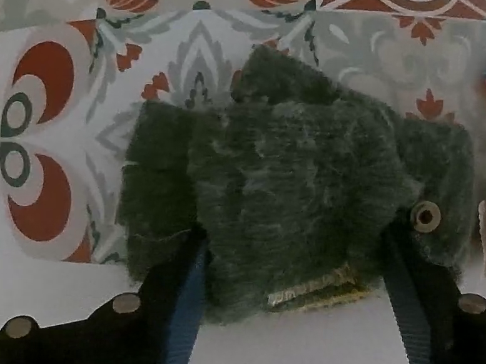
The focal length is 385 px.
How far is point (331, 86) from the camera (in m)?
0.13
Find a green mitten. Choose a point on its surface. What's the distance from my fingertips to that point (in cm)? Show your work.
Where the fingertips would meet: at (297, 234), depth ≈ 13.1 cm
Green mitten: at (291, 172), depth ≈ 11.5 cm
Forward = object depth - fingertip depth = 11.5 - 13.1 = -1.6 cm
Right of the fingertips ≈ -0.2 cm
Down from the fingertips ≈ -2.3 cm
Straight-line distance = sqrt(forward^2 + right^2 + down^2) = sqrt((-1.6)^2 + (-0.2)^2 + (-2.3)^2) = 2.8 cm
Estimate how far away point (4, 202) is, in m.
0.13
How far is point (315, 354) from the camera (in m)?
0.14
